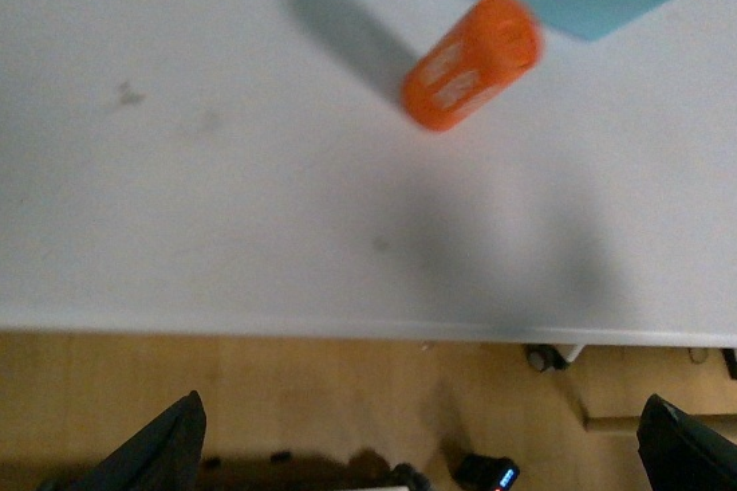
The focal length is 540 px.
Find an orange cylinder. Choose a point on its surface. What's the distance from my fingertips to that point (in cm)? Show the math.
Where the fingertips would meet: pixel (409, 401), depth ~ 10.2 cm
Orange cylinder: pixel (471, 59), depth ~ 27.7 cm
Ahead = object depth - fingertip depth = 27.7 - 10.2 = 17.5 cm
Right of the fingertips ~ 4.7 cm
Down from the fingertips ~ -14.0 cm
Total distance = sqrt(ahead**2 + right**2 + down**2) = sqrt(17.5**2 + 4.7**2 + (-14.0)**2) = 22.9 cm
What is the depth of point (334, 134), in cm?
31.5
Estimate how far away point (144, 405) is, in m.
0.907
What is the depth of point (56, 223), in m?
0.244
